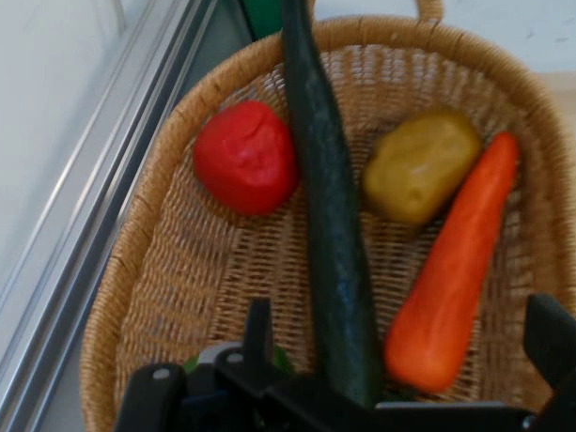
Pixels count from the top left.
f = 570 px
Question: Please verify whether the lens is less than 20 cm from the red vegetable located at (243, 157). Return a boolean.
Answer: False

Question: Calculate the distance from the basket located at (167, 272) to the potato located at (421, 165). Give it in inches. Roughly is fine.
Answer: Around 7 in

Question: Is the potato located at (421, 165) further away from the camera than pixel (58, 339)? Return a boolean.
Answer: False

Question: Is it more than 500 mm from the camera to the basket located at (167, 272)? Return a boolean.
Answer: False

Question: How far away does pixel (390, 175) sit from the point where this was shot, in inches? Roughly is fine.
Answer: Around 14 in

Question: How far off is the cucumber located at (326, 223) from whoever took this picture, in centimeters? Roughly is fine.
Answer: Around 34 cm

